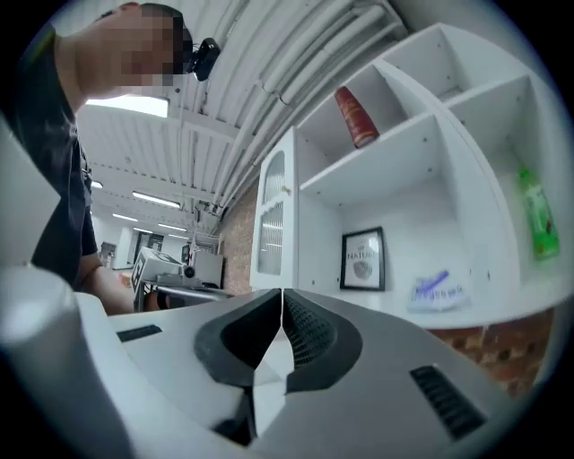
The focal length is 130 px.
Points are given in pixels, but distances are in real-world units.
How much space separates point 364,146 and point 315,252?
310 millimetres

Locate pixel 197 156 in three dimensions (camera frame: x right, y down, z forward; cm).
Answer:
(-142.5, -113.2, 189.8)

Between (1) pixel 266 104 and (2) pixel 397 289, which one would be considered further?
(1) pixel 266 104

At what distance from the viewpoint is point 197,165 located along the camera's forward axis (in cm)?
210.9

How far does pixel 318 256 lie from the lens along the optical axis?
40.4cm

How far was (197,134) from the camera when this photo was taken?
1507mm

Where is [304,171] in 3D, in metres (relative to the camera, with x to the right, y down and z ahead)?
(0.076, -0.188, 0.462)

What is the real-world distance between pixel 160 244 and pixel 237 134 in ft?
16.746

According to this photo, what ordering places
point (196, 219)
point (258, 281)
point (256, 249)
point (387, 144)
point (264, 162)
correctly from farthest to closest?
1. point (196, 219)
2. point (264, 162)
3. point (256, 249)
4. point (258, 281)
5. point (387, 144)

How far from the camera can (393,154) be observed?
237mm

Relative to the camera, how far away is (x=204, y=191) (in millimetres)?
2945

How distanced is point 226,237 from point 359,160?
9.616 feet

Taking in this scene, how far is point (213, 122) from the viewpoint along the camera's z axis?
1275 mm

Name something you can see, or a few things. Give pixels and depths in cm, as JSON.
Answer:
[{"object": "book", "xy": [355, 116], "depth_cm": 25.2}]

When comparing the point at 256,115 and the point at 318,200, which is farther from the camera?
the point at 256,115

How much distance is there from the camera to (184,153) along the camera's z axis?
1.790 m

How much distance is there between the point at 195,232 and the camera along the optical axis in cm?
269.7

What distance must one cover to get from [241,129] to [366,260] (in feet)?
4.696
